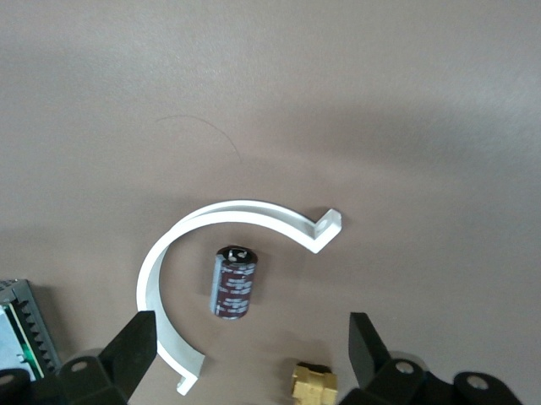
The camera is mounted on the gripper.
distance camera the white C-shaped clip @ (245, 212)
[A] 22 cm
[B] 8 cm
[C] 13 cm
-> [A]
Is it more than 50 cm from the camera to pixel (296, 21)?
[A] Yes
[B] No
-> [B]
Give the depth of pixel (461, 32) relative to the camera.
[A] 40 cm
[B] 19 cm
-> [B]
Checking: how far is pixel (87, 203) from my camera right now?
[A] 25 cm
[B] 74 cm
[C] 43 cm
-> [A]
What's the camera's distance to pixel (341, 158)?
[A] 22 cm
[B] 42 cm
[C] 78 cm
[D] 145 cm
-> [A]
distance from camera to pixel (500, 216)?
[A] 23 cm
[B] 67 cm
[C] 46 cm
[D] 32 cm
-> [A]
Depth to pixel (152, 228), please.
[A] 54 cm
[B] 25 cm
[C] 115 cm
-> [B]
